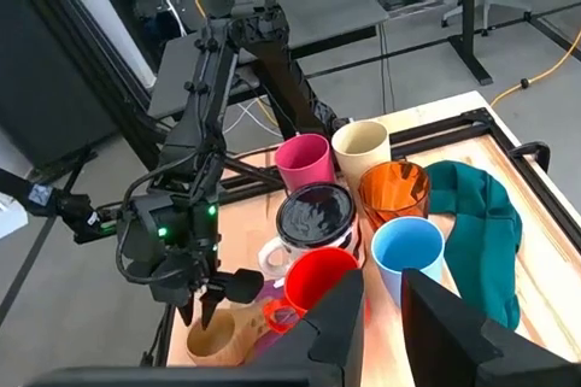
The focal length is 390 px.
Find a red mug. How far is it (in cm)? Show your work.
Pixel: (321, 267)
Opposite edges: (266, 318), (343, 249)
Span in pixels = sqrt((343 - 266)^2 + (318 - 249)^2) = 103 px
Actual span ≈ 11.4 cm
Distance = focal length * actual span / span in pixels = 390 * 11.4 / 103 = 43.2 cm
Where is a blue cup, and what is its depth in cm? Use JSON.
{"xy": [406, 245], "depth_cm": 45.0}
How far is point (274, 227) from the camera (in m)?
0.831
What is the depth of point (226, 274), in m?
0.518
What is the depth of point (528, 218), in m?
0.715
